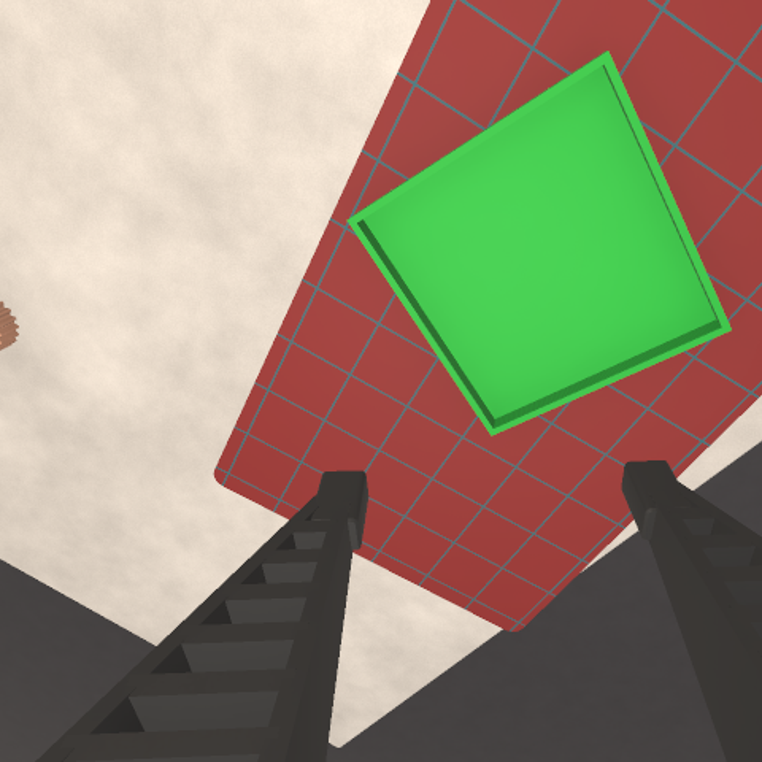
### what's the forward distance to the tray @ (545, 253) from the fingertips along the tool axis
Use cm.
Roughly 16.5 cm.

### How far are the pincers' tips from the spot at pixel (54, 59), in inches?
The gap is 11.2 in.

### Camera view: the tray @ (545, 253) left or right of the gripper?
Going by the photo, right.

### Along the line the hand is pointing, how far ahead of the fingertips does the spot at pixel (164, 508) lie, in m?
0.200 m ahead.

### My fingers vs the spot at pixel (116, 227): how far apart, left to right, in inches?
From here, 6.9 in to the left.

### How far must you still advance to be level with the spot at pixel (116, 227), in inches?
7.9 in ahead.

